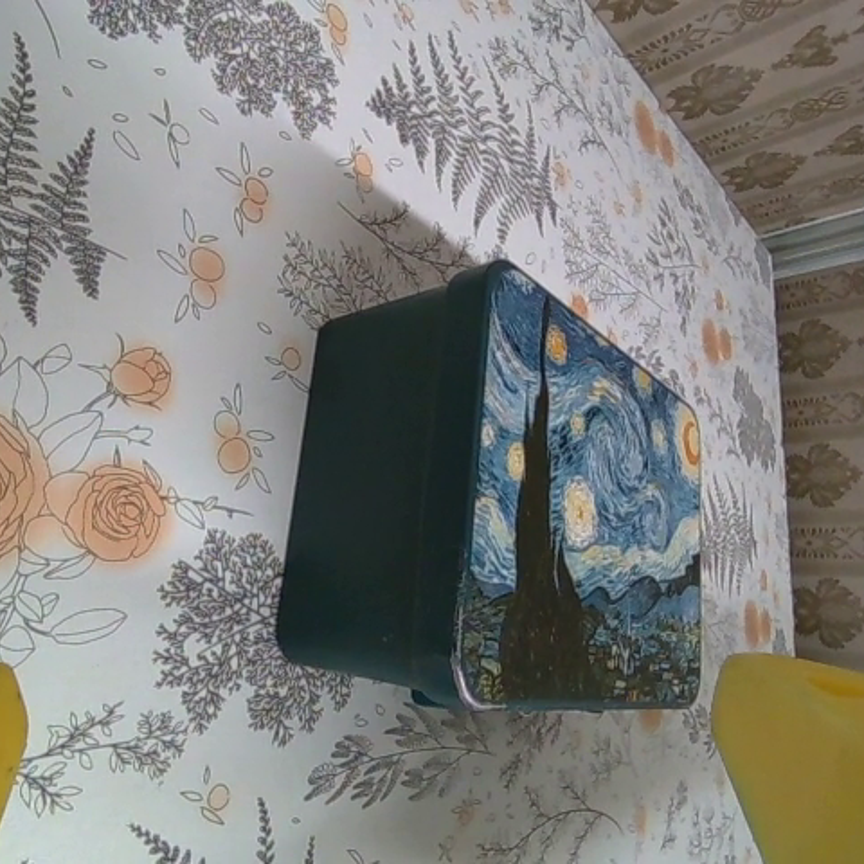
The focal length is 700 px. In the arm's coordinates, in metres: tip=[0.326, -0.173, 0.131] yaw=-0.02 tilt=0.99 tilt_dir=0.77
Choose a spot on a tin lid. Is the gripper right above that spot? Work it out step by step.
Tin lid: at (576, 611)
Spot straight below the gripper: (23, 636)
Error right in the image ≈ 0.139 m
Error up in the image ≈ 0.001 m
Image right, in the arm's axes = (cos(yaw), sin(yaw)) = (cos(-0.02), sin(-0.02)) = (1.000, -0.020)
Image up, in the arm's axes = (-sin(yaw), cos(yaw)) = (0.020, 1.000)
Move = error right × image right + error up × image up = 0.139 × (1.000, -0.020) + 0.001 × (0.020, 1.000) = (0.139, -0.002) m
New position = tip + move = (0.326, -0.173) + (0.139, -0.002) = (0.465, -0.175) m
Distance to move = √(0.139² + (-0.002)²) = 0.139 m
Lined up (within 0.02 m)? 0.139 ≥ 0.02, so no
